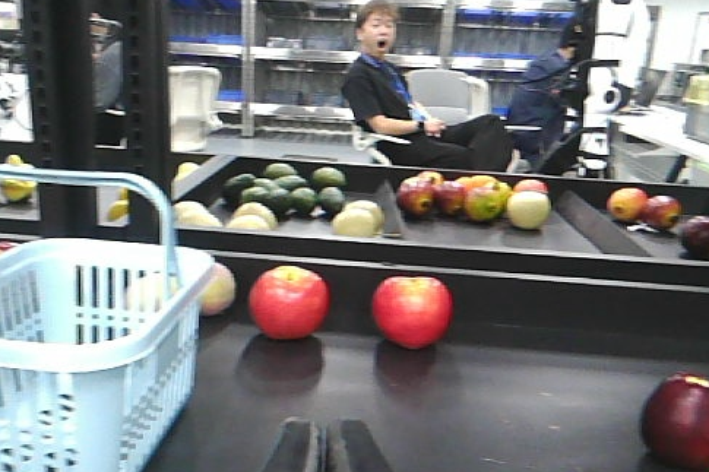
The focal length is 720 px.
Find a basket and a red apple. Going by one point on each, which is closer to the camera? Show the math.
Basket: pixel (48, 355), depth ≈ 48.2 cm
Red apple: pixel (411, 307), depth ≈ 87.2 cm
Compare the depths: 48.2 < 87.2
Closer to the camera: basket
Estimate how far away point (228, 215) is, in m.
1.492
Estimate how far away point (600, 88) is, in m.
2.325
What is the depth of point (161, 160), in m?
1.037
